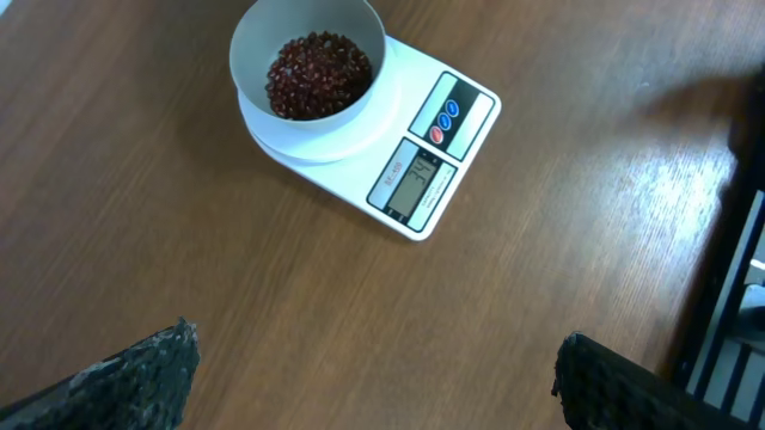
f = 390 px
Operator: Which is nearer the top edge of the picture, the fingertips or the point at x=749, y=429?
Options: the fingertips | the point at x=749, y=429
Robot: the fingertips
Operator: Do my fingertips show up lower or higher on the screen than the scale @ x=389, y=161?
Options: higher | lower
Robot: lower
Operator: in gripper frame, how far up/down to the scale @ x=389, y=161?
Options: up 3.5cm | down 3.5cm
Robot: down 3.5cm
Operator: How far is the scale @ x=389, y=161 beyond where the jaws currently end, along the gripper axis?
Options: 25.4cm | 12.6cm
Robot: 25.4cm
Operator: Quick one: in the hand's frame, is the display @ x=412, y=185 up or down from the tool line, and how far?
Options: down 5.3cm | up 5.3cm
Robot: down 5.3cm
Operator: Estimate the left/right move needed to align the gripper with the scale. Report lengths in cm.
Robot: Right 0.5cm.
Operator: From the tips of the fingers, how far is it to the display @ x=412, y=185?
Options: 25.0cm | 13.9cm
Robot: 25.0cm
